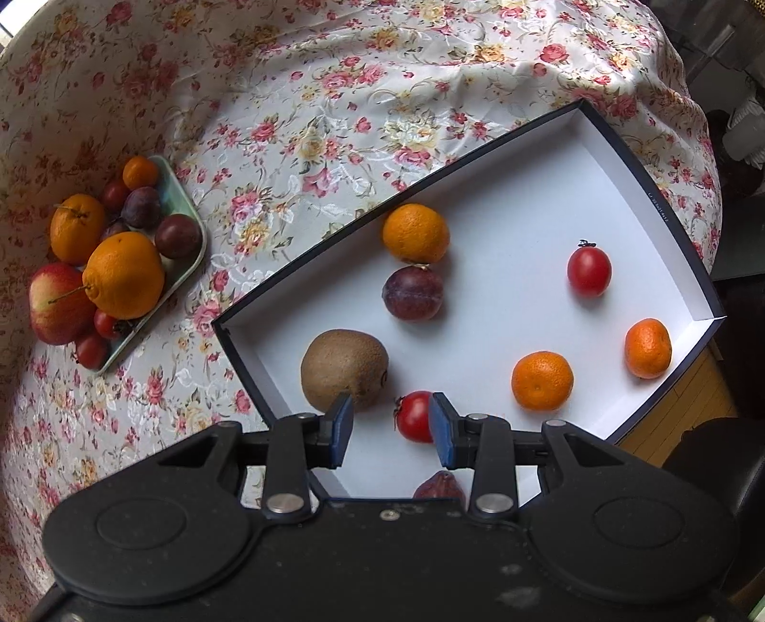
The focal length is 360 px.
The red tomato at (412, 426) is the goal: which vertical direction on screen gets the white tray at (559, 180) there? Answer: down
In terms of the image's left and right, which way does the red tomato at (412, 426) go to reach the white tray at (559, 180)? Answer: right
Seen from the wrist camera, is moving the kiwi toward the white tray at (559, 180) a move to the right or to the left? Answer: right
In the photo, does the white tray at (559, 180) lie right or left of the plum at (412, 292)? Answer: right
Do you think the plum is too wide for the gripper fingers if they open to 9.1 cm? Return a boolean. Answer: false
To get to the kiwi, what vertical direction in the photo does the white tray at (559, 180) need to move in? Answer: down
